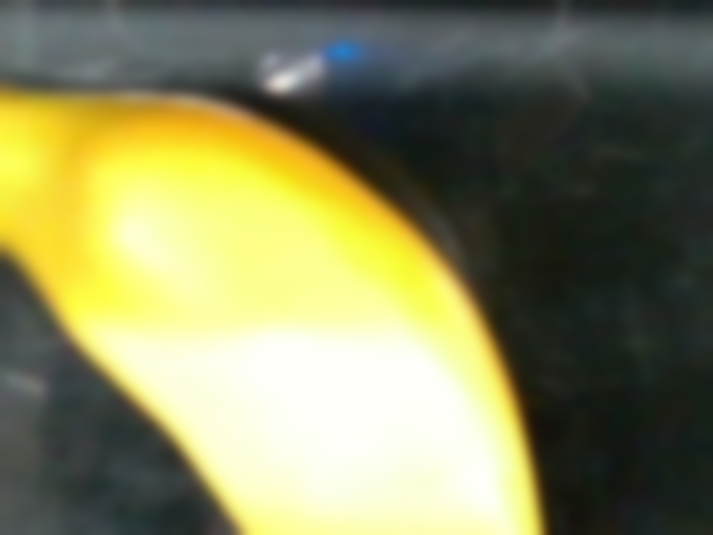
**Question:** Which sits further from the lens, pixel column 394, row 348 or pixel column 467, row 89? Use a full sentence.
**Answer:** Between pixel column 467, row 89 and pixel column 394, row 348, the object deeper in the scene is pixel column 467, row 89.

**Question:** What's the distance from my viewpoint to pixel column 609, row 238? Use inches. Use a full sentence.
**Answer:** From the lens, pixel column 609, row 238 is about 5.3 inches away.

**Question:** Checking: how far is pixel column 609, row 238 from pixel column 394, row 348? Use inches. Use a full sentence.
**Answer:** Between pixel column 609, row 238 and pixel column 394, row 348, the distance is 1.8 inches.

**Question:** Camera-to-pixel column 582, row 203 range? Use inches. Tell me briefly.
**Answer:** The depth at pixel column 582, row 203 is 5.3 inches.

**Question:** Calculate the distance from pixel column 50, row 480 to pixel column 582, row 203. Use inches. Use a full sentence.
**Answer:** The distance separating pixel column 50, row 480 and pixel column 582, row 203 is roughly 3.6 inches.

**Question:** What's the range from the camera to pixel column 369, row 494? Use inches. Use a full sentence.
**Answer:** Pixel column 369, row 494 appears at a camera distance of 4.3 inches.

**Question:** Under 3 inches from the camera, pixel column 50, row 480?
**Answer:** No

